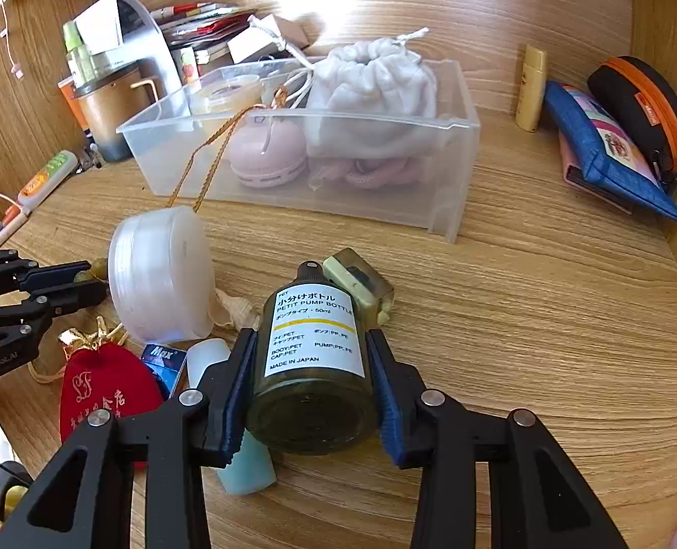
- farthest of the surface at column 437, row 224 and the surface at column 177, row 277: surface at column 437, row 224
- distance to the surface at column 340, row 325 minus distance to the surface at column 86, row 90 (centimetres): -12.2
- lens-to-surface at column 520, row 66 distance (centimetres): 26.9
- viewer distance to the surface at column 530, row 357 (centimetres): 13.1
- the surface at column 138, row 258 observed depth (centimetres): 10.4
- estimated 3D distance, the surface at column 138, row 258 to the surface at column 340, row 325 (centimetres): 8.1
